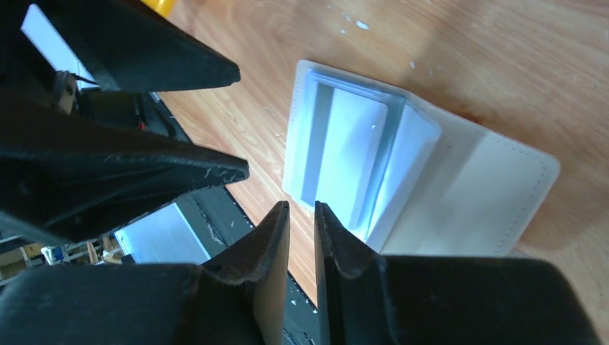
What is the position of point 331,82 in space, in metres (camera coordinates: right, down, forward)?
(0.018, -0.052, 0.181)

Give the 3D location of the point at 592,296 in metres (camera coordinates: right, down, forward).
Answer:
(0.124, 0.053, 0.130)

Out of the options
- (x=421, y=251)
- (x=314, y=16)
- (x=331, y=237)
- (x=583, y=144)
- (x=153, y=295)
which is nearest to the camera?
(x=153, y=295)

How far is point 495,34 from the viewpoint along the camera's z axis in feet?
0.426

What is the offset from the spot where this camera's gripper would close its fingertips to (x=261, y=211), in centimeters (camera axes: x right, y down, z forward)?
(-3.2, 2.1, 14.7)

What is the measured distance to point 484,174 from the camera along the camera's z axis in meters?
0.129

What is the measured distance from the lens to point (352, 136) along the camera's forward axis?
18.3cm

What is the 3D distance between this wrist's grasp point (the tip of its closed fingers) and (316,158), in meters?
0.065

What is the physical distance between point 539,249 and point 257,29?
223mm

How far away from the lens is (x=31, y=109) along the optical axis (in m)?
0.088

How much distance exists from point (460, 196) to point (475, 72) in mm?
57

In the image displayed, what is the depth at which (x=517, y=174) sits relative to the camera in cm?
12.1

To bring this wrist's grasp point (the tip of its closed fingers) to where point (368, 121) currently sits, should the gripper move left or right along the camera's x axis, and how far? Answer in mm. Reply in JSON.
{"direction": "right", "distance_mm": 43}

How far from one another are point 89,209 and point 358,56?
158 mm

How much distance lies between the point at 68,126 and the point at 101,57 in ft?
0.241

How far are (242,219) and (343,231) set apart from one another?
23.7 cm

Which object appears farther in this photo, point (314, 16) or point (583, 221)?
point (314, 16)

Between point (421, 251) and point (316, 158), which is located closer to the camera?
point (421, 251)

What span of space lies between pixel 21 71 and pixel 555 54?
0.210 m

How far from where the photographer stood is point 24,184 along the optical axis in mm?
104

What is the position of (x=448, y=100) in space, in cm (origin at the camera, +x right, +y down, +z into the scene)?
(7.2, -3.5, 15.0)

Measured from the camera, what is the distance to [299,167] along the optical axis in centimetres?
22.6

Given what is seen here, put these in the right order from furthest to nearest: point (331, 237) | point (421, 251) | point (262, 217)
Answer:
point (262, 217) > point (421, 251) > point (331, 237)

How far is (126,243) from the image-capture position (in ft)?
2.387

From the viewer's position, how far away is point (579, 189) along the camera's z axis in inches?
4.87

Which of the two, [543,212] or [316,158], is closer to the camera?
[543,212]

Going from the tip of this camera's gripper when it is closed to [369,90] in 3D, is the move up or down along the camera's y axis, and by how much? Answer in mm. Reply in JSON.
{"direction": "up", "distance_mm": 62}
